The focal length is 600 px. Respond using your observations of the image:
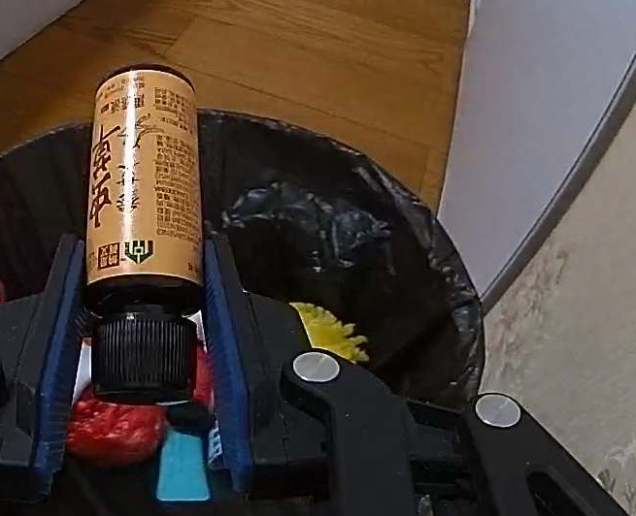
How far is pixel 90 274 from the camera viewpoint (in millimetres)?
107

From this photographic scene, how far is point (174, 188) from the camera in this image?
11.5 cm

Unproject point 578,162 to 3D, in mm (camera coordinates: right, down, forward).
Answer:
(202, -59, 425)

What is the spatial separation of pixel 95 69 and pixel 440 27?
33.88 inches

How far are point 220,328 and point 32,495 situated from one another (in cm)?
4.0

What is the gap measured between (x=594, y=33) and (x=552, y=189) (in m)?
0.135

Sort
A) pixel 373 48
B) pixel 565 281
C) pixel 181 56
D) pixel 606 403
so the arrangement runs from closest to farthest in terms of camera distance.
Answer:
pixel 606 403 → pixel 565 281 → pixel 181 56 → pixel 373 48

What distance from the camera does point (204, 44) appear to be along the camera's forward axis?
1.221 m

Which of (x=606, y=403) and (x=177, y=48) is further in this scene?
(x=177, y=48)

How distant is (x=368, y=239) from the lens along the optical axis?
12.34 inches

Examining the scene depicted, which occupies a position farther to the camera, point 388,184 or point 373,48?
point 373,48

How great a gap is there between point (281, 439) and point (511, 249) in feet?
1.621

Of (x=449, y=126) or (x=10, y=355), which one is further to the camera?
(x=449, y=126)

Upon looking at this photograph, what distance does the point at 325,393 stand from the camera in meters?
0.083

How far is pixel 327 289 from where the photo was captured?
0.323m

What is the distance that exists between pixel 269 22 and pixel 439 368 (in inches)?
47.40

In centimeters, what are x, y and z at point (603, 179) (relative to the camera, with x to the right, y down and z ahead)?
(19.4, -3.9, 36.9)

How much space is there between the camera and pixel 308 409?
3.29 inches

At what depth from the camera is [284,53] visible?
1255 millimetres

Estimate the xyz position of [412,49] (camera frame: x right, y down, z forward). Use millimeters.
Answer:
(237, -470, 1343)

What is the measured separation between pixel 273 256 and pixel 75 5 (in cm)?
117.7

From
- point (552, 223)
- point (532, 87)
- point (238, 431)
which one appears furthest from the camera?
point (532, 87)

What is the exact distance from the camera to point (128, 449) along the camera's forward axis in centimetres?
27.5
